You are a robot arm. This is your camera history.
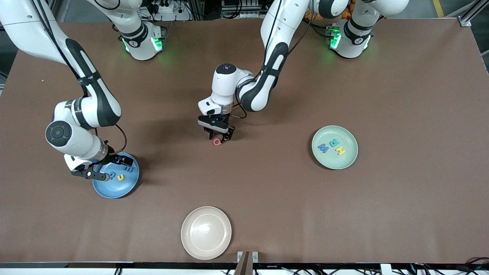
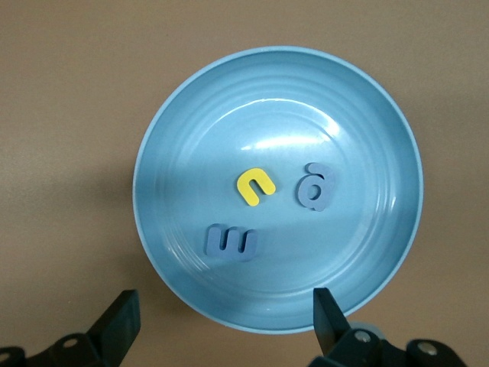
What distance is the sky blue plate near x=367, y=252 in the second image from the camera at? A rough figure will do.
Roughly 0.22 meters from the viewpoint.
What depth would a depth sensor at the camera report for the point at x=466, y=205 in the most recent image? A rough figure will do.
I'd say 0.23 meters.
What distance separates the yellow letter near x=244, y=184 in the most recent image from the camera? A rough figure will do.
0.21 meters.
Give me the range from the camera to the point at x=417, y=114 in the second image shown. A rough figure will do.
About 0.22 meters from the camera.
